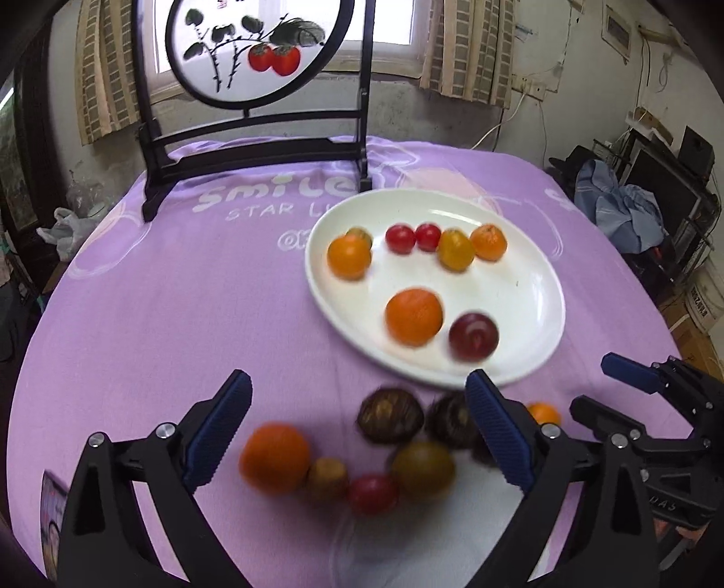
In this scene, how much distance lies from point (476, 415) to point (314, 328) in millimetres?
151

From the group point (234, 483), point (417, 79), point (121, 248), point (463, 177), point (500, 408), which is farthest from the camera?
point (417, 79)

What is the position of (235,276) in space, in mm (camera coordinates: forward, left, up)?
(254, 120, 21)

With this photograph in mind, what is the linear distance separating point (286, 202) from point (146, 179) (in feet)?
0.819

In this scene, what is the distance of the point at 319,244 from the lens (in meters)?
0.250

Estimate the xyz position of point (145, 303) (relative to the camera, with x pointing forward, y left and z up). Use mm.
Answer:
(223, 217, -6)

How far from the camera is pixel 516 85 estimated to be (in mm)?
737

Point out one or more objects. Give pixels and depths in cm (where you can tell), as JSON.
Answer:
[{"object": "dark plum", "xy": [473, 337], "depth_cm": 18.1}, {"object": "purple cloth", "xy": [180, 294], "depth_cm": 23.5}, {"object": "white sheet", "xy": [452, 533]}, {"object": "white plate", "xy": [538, 289], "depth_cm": 25.0}, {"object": "round painted screen", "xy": [257, 49]}]

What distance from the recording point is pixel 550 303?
0.228 m

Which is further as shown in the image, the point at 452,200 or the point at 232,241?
the point at 452,200

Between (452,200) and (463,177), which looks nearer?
(452,200)

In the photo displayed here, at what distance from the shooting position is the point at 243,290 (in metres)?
0.244

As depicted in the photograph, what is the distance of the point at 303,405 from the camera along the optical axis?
18.2 cm

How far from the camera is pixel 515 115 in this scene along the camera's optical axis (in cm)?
83.9

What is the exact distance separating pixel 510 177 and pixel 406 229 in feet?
1.098

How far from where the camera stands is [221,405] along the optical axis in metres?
0.083

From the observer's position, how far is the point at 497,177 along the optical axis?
42.8 cm

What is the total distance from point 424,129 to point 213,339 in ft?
3.494
